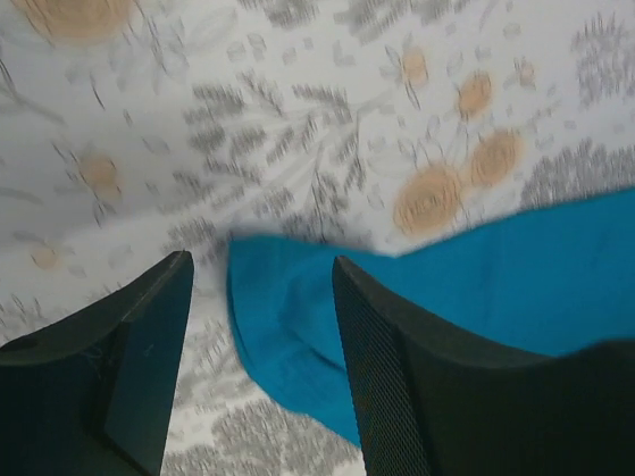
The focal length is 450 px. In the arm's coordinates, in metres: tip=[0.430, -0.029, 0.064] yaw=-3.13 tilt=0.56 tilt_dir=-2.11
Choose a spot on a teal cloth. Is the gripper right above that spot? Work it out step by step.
Teal cloth: pixel (540, 281)
Spot straight below the gripper: (224, 207)
Gap right in the image ~ 0.197 m
Gap up in the image ~ -0.074 m
Image right, in the arm's axes = (cos(yaw), sin(yaw)) = (cos(-3.13), sin(-3.13)) = (-1.000, -0.012)
Image up, in the arm's axes = (-sin(yaw), cos(yaw)) = (0.012, -1.000)
Move = gap right * image right + gap up * image up = 0.197 * (-1.000, -0.012) + (-0.074) * (0.012, -1.000) = (-0.198, 0.072) m
Target = tip + move = (0.430, -0.029) + (-0.198, 0.072) = (0.232, 0.043) m
Length of the move = sqrt((-0.198)**2 + 0.072**2) = 0.211 m
Lined up (within 0.02 m)? 0.211 >= 0.02, so no
